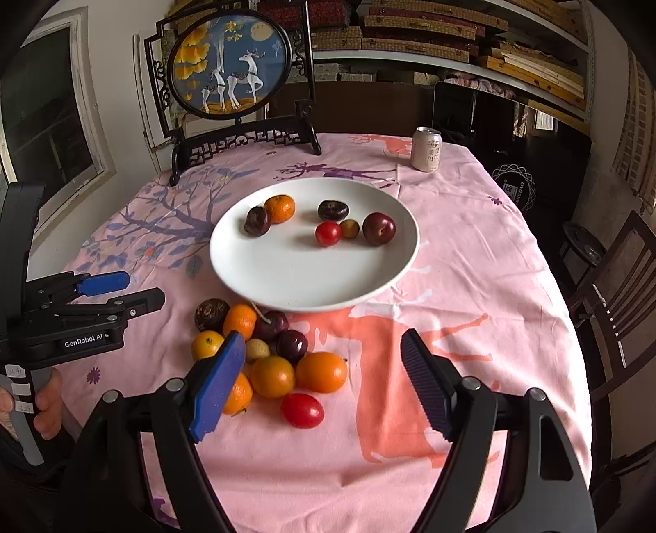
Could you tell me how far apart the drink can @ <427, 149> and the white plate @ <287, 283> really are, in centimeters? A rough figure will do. 40 cm
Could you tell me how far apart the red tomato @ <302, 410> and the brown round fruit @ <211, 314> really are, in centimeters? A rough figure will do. 13 cm
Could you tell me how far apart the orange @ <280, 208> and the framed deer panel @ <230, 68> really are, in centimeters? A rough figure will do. 44 cm
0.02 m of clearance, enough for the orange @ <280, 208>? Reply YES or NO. NO
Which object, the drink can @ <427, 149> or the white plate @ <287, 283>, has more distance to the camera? the drink can
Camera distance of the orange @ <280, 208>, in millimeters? 328 mm
